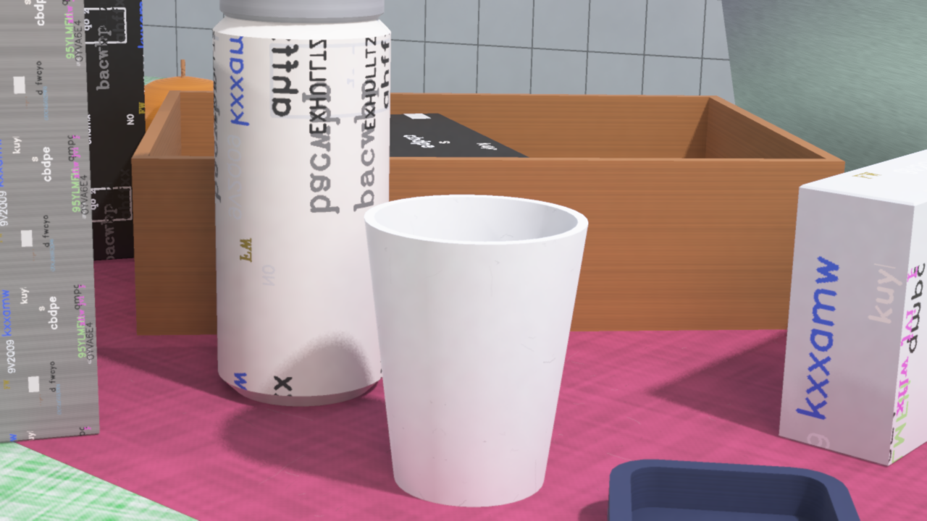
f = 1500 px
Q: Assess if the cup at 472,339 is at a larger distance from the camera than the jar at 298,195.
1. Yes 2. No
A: 2
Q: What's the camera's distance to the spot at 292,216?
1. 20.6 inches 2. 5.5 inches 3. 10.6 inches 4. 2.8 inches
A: 1
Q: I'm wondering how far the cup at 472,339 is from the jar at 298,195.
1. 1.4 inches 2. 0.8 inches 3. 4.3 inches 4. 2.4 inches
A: 3
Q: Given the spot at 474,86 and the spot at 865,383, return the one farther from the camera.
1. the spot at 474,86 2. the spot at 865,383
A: 1
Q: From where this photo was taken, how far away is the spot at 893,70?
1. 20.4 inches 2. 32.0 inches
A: 2
